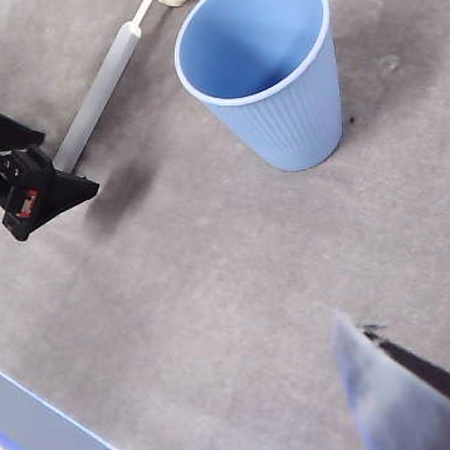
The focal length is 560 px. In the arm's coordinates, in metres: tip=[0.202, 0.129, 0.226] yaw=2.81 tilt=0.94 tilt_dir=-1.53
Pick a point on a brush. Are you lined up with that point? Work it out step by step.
Brush: at (103, 87)
Going straight down, the gripper lands at: (316, 443)
Offset right in the image: about -0.134 m
Offset up in the image: about 0.281 m
Image right, in the arm's axes = (cos(yaw), sin(yaw)) = (cos(2.81), sin(2.81)) = (-0.946, 0.326)
Image up, in the arm's axes = (-sin(yaw), cos(yaw)) = (-0.326, -0.946)
Move = offset right * image right + offset up * image up = -0.134 * (-0.946, 0.326) + 0.281 * (-0.326, -0.946) = (0.035, -0.310) m
Goal = tip + move = (0.202, 0.129) + (0.035, -0.310) = (0.237, -0.181) m
Length of the move = sqrt(0.035^2 + (-0.310)^2) = 0.312 m
Lined up (within 0.02 m)? 0.312 >= 0.02, so no
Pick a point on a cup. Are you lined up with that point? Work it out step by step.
Cup: at (260, 64)
Going straight down, the gripper lands at: (316, 443)
Offset right in the image: about 0.003 m
Offset up in the image: about 0.221 m
Image right, in the arm's axes = (cos(yaw), sin(yaw)) = (cos(2.81), sin(2.81)) = (-0.946, 0.326)
Image up, in the arm's axes = (-sin(yaw), cos(yaw)) = (-0.326, -0.946)
Move = offset right * image right + offset up * image up = 0.003 * (-0.946, 0.326) + 0.221 * (-0.326, -0.946) = (-0.075, -0.208) m
Goal = tip + move = (0.202, 0.129) + (-0.075, -0.208) = (0.127, -0.079) m
Length of the move = sqrt((-0.075)^2 + (-0.208)^2) = 0.221 m
Lined up (within 0.02 m)? 0.221 >= 0.02, so no
